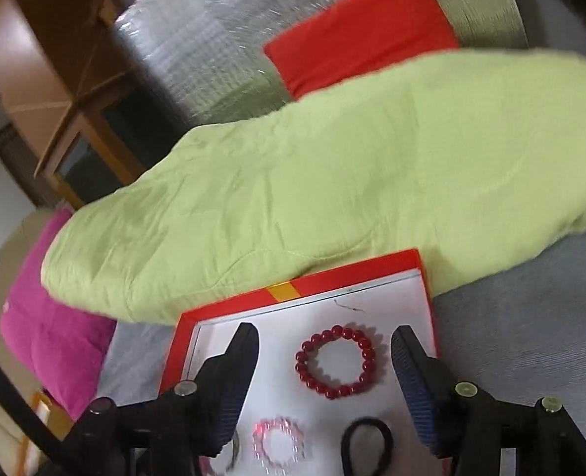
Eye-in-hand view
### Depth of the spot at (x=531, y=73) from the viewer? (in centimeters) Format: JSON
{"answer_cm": 17.5}

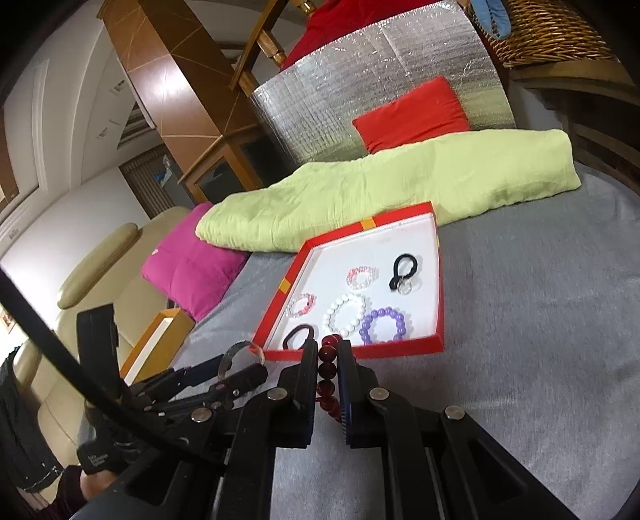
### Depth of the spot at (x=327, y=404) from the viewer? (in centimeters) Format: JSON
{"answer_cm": 11.7}

